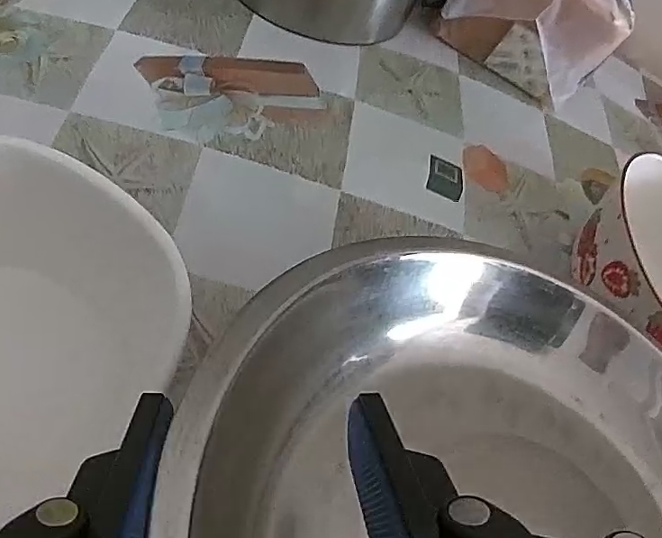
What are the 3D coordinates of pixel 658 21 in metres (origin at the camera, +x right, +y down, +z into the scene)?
(0.309, -0.222, 0.407)

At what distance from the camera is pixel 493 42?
32.4 centimetres

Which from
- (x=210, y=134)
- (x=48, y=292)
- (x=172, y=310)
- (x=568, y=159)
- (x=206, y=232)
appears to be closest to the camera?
(x=172, y=310)

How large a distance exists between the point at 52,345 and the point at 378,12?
0.249m

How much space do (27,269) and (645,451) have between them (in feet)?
0.838

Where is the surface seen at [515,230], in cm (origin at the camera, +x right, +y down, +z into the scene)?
(10.0, -2.0, 28.7)

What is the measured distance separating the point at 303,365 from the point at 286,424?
0.017 m

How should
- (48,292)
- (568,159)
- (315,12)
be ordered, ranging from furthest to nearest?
1. (568,159)
2. (315,12)
3. (48,292)

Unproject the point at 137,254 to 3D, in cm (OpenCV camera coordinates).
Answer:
(-5.6, -0.4, 15.3)

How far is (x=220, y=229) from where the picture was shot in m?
0.229

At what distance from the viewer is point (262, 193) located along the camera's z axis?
0.800ft

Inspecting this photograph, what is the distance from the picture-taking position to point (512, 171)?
0.308 m

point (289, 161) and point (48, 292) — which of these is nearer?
point (48, 292)

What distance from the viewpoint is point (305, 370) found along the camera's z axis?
0.151 meters

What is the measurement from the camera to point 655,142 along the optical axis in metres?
0.393

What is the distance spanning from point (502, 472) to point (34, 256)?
181 mm

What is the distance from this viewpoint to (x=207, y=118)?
0.826 feet

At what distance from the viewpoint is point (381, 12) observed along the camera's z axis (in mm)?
298

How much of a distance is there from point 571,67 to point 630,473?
243mm

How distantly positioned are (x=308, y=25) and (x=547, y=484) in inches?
10.36

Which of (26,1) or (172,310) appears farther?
(26,1)

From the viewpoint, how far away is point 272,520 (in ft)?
0.438

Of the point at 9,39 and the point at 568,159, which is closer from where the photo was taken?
the point at 9,39
